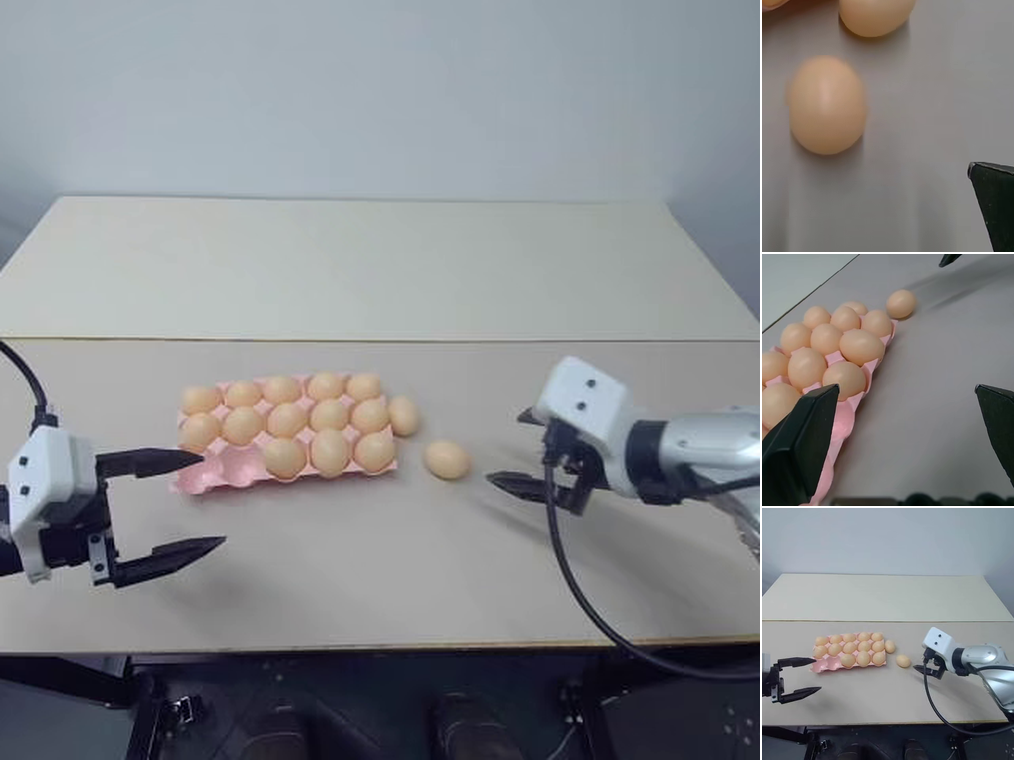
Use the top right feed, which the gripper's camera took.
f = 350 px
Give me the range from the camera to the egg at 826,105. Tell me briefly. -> Measured from the camera, the egg at 826,105 is 15.2 cm away.
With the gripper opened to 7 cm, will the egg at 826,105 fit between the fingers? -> yes
